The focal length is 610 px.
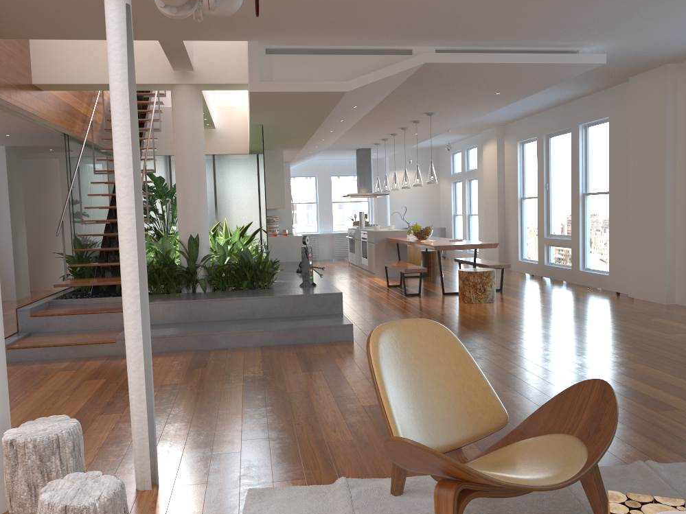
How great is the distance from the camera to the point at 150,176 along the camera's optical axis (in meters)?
9.34

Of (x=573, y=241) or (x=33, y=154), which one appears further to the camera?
(x=33, y=154)

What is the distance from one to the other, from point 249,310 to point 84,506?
422 cm

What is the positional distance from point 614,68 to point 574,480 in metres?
6.31

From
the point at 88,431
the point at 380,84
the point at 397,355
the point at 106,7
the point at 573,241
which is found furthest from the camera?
the point at 573,241

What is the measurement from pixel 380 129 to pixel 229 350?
5.76 m

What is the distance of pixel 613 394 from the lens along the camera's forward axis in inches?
83.1

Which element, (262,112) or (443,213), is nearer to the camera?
(262,112)

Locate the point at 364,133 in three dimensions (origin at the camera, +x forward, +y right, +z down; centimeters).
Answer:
(1048, 37, -213)

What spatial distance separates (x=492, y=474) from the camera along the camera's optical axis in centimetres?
178

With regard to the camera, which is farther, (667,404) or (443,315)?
(443,315)

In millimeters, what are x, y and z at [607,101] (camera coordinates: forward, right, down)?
(8162, 3534, -2074)

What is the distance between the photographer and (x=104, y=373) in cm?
466

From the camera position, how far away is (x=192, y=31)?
16.5ft

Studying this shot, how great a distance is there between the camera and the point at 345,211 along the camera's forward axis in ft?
51.6

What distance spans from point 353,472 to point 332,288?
12.5 feet

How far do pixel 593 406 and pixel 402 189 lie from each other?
13323 millimetres

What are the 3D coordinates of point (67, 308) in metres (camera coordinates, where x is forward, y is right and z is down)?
(6.06, -2.75, 0.51)

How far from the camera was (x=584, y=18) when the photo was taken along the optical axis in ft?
16.5

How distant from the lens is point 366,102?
7.01 m

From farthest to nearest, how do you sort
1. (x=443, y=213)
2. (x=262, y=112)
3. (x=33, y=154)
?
1. (x=443, y=213)
2. (x=33, y=154)
3. (x=262, y=112)

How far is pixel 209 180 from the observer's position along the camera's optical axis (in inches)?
423

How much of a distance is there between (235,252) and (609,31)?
468 centimetres
